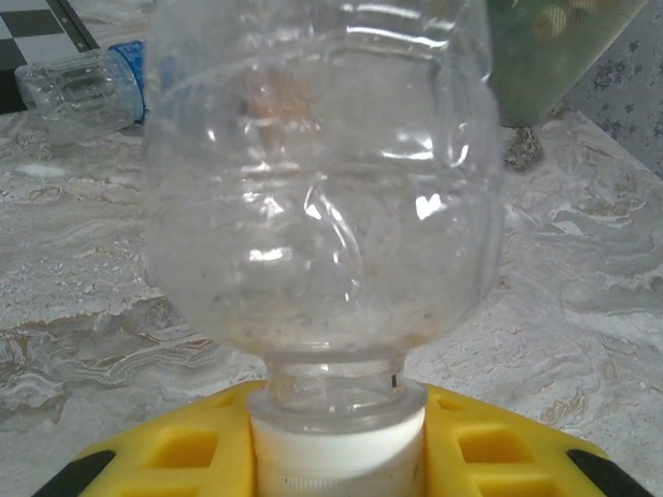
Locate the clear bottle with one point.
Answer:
(322, 176)

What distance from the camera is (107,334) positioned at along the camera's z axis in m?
0.273

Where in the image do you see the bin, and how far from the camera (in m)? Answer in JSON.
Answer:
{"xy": [563, 46], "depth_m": 0.445}

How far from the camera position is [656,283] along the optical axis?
0.436 m

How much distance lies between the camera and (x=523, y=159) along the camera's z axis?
508 mm

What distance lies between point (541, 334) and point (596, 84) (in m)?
0.512

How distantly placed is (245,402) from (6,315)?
0.264m

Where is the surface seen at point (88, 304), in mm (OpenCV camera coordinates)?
(-163, 38, 280)

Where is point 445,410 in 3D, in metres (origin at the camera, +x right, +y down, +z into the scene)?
(0.021, 0.029, 0.076)

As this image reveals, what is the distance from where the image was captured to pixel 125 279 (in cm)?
29.7

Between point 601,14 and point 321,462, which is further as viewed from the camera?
point 601,14

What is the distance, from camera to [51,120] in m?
0.312

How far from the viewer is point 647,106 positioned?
0.618 metres

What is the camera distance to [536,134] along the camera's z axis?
1.792 feet

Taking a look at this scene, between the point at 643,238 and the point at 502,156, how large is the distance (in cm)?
18.5

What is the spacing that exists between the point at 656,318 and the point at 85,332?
49.5 cm

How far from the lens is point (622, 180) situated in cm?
53.6

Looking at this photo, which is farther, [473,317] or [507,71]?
[507,71]
